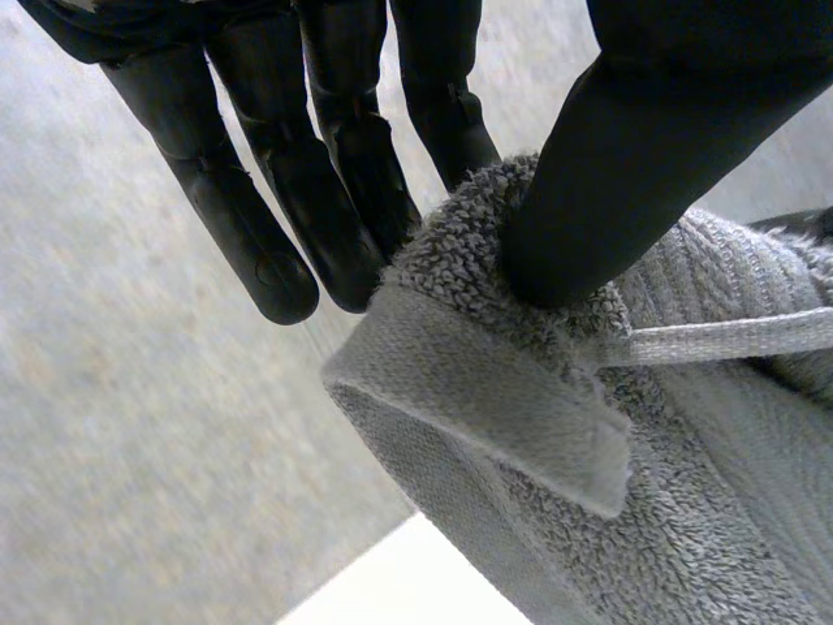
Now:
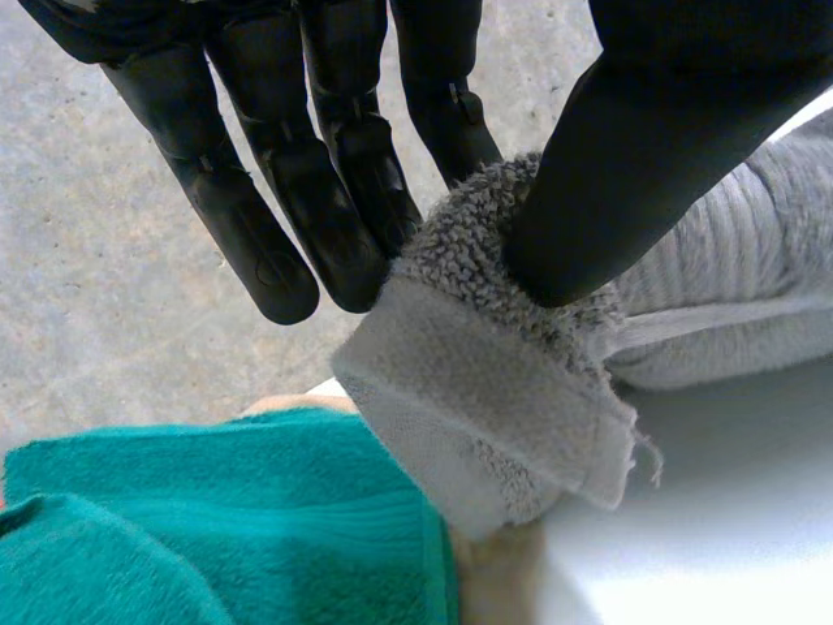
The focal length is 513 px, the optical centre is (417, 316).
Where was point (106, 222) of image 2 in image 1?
[87, 526]
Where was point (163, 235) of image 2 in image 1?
[134, 529]
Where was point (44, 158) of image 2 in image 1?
[42, 486]
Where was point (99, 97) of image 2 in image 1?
[89, 433]
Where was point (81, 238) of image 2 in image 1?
[66, 544]
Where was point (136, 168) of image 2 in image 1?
[114, 481]
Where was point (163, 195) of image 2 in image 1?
[135, 498]
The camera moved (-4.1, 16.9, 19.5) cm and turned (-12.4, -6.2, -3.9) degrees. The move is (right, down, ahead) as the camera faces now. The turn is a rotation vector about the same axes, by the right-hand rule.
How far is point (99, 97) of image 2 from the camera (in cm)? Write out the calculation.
Match in image 1: (89, 433)
Lens distortion: small
Without the rotation = (89, 433) rotated by (12.4, 6.2, 3.9) degrees = (165, 298)
Shift in y = 298 - 97 = 201 px
Pixels from centre = 298 - 316 = -18 px
Depth = (focal length · move down - pixels from centre · move ahead) / shift = (513 · 16.9 - (-18) · 19.5) / 201 = (8669.7 - (-351)) / 201 = 9020.7 / 201 = 44.9 cm
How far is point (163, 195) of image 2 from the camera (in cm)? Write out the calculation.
Match in image 1: (135, 498)
Lens distortion: small
Without the rotation = (135, 498) rotated by (12.4, 6.2, 3.9) degrees = (207, 359)
Shift in y = 359 - 195 = 164 px
Pixels from centre = 359 - 316 = 43 px
Depth = (focal length · move down - pixels from centre · move ahead) / shift = (513 · 16.9 - 43 · 19.5) / 164 = (8669.7 - 838.5) / 164 = 7831.2 / 164 = 47.8 cm
